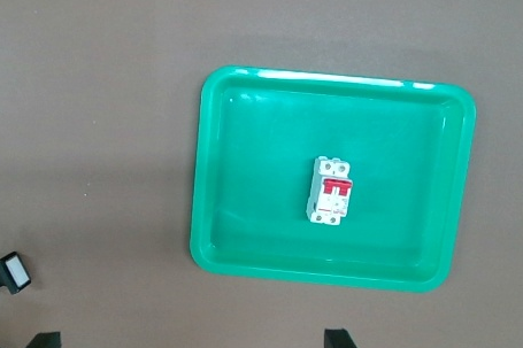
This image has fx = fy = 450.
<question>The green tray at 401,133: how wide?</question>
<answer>33.4 cm</answer>
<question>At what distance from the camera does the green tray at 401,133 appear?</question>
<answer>56.5 cm</answer>
